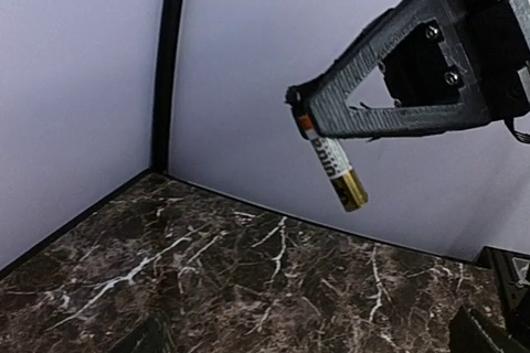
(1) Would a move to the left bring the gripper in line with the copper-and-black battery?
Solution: no
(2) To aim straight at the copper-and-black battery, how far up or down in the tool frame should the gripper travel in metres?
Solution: 0.012 meters up
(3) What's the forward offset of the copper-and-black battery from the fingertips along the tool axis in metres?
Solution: 0.064 meters
